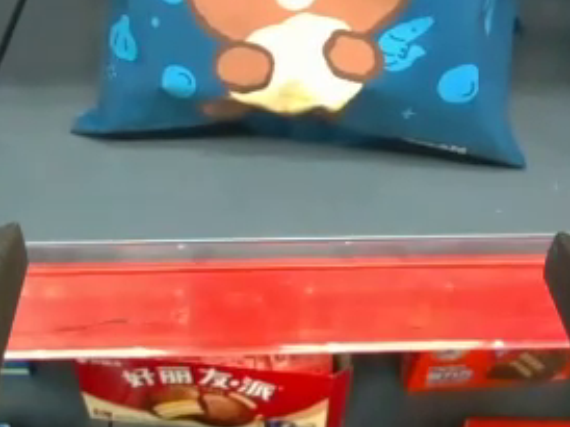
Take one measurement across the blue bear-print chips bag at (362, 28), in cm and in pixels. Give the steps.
Physical size ≈ 16.8 cm
Endpoints: (108, 24), (512, 31)
Apparent size = √((512 - 108)² + (31 - 24)²) = 404 px
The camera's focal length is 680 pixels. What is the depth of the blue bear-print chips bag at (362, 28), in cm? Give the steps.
Distance from the camera = focal length · physical size / apparent size = 680 · 16.8 / 404 = 28.3 cm
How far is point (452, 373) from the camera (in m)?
0.69
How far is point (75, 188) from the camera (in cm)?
29.7
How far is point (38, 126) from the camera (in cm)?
32.5
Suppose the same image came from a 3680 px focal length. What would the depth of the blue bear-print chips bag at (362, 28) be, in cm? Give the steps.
Distance from the camera = focal length · physical size / apparent size = 3680 · 16.8 / 404 = 153.0 cm
